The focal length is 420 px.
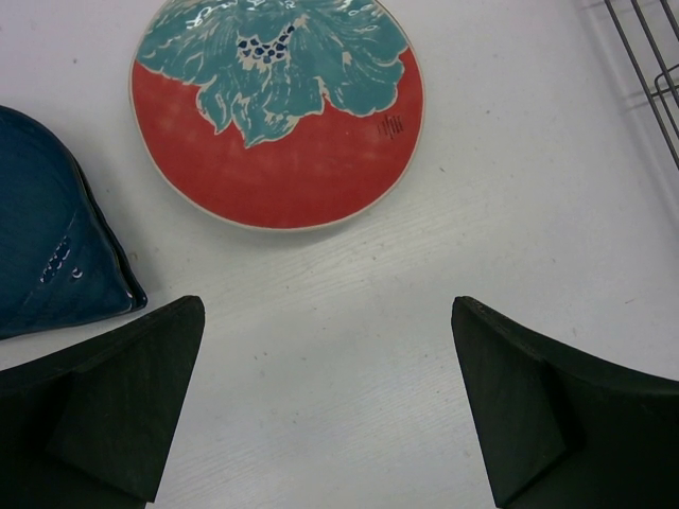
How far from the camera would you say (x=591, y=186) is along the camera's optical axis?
14.97 inches

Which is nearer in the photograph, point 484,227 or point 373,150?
point 373,150

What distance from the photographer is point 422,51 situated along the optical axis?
373mm

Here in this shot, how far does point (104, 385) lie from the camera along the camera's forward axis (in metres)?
0.089

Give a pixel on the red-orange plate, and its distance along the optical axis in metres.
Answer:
(276, 117), 0.314 metres

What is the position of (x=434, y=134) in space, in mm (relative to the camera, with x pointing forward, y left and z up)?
(366, -81, 111)

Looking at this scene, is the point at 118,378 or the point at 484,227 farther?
the point at 484,227

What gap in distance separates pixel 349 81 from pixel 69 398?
0.303m

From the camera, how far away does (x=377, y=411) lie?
334mm

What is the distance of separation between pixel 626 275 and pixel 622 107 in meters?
0.162

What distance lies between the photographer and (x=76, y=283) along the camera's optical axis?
0.927 feet

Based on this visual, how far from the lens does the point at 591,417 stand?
67 mm

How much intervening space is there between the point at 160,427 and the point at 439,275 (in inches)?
10.78

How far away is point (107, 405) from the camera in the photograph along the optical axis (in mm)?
91

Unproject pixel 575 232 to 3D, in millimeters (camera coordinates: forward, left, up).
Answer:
(373, -212, 25)

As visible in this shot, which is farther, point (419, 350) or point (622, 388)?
point (419, 350)

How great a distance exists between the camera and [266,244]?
0.336 metres

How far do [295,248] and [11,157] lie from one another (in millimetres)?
211

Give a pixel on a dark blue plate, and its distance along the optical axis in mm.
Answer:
[42, 233], 286 mm
